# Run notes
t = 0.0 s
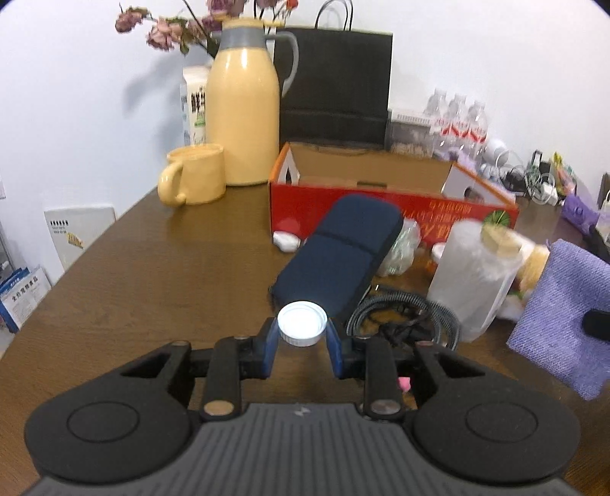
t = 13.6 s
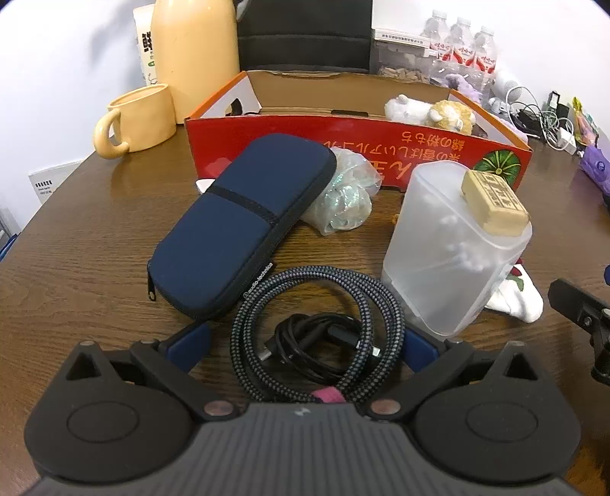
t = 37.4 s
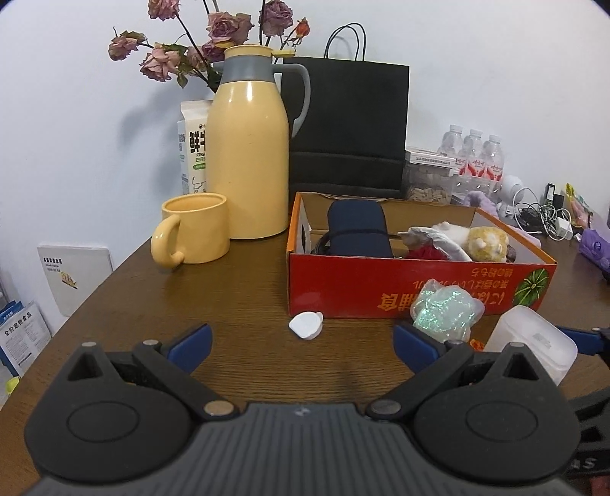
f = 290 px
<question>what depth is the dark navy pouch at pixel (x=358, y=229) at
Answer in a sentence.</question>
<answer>The dark navy pouch at pixel (x=358, y=229) has a depth from the camera of 33 cm.</answer>
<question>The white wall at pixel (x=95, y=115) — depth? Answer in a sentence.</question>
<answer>From the lens, the white wall at pixel (x=95, y=115) is about 58 cm away.</answer>
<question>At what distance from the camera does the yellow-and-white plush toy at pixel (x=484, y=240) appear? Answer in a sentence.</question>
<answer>The camera sees the yellow-and-white plush toy at pixel (x=484, y=240) at a depth of 32 cm.</answer>
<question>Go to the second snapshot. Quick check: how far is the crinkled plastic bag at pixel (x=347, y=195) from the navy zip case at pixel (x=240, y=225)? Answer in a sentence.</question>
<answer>The actual distance between the crinkled plastic bag at pixel (x=347, y=195) and the navy zip case at pixel (x=240, y=225) is close to 7 cm.</answer>
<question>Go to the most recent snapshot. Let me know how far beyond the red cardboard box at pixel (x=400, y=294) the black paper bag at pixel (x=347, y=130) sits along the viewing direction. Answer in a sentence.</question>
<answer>Taking the red cardboard box at pixel (x=400, y=294) as the reference, the black paper bag at pixel (x=347, y=130) is farther away by 26 cm.</answer>
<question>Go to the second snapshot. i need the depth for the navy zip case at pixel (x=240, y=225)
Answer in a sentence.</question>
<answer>The navy zip case at pixel (x=240, y=225) appears at a camera distance of 16 cm.</answer>
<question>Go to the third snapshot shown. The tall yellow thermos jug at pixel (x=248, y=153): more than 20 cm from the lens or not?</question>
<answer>Yes.</answer>
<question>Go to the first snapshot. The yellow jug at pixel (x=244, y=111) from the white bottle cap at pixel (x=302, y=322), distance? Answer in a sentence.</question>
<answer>Going straight from the yellow jug at pixel (x=244, y=111) to the white bottle cap at pixel (x=302, y=322) covers 41 cm.</answer>
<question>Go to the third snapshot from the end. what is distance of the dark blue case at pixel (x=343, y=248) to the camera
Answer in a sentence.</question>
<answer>The dark blue case at pixel (x=343, y=248) has a depth from the camera of 24 cm.</answer>
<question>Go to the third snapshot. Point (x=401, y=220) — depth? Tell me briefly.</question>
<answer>Point (x=401, y=220) lies at roughly 46 cm from the camera.</answer>
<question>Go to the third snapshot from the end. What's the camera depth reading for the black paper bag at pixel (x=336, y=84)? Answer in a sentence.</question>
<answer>The range from the camera to the black paper bag at pixel (x=336, y=84) is 53 cm.</answer>
